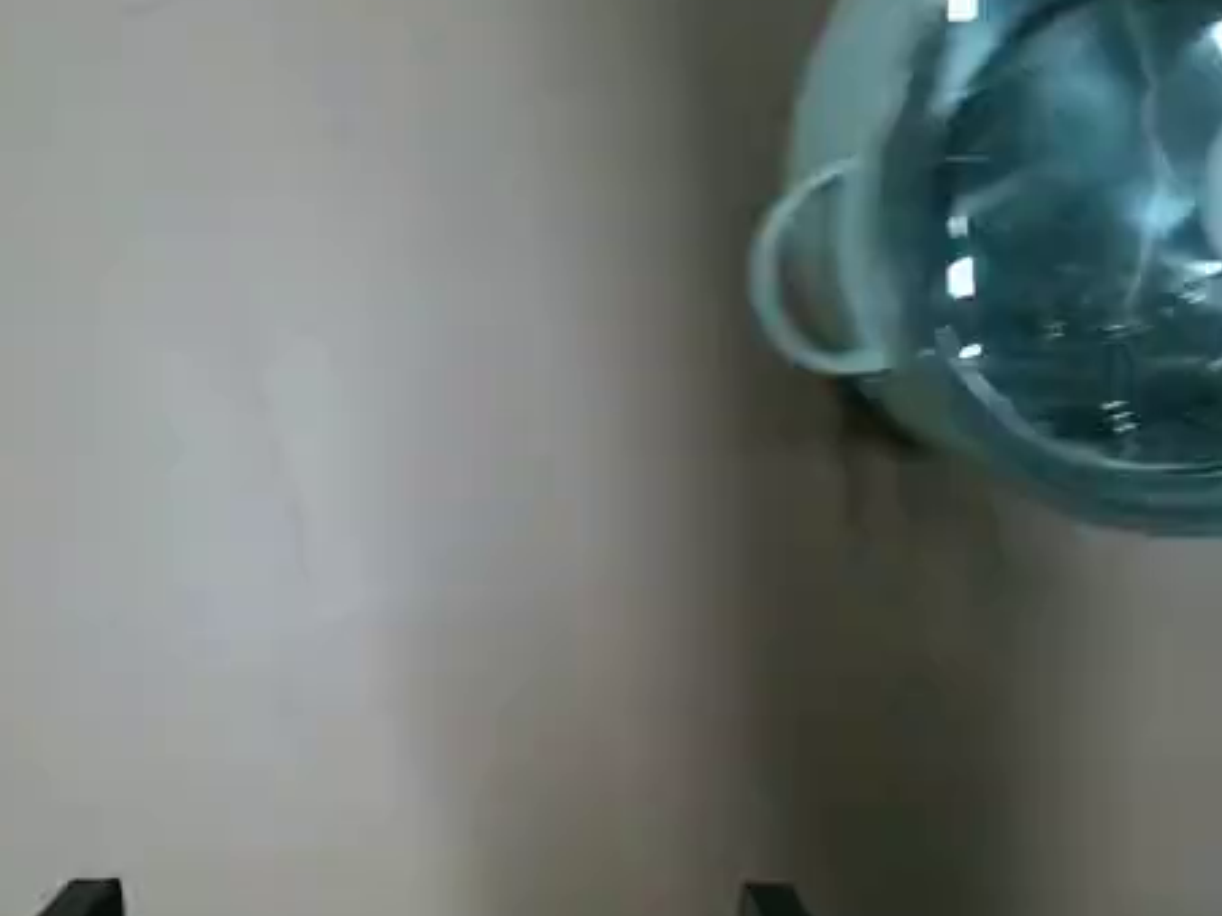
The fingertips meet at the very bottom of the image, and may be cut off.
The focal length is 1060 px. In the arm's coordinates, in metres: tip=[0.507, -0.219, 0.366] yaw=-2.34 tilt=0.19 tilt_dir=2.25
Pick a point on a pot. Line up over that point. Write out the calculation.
Pot: at (1090, 218)
Going straight down, the gripper lands at: (509, 424)
Error right in the picture ≈ 0.200 m
Error up in the picture ≈ 0.094 m
Picture right, in the arm's axes = (cos(yaw), sin(yaw)) = (cos(-2.34), sin(-2.34)) = (-0.696, -0.718)
Picture up, in the arm's axes = (-sin(yaw), cos(yaw)) = (0.718, -0.696)
Move = error right · picture right + error up · picture up = 0.200 · (-0.696, -0.718) + 0.094 · (0.718, -0.696) = (-0.072, -0.209) m
Goal = tip + move = (0.507, -0.219) + (-0.072, -0.209) = (0.435, -0.428) m
Distance to move = √((-0.072)² + (-0.209)²) = 0.221 m
Already lined up (within 0.02 m)? 0.221 ≥ 0.02, so no
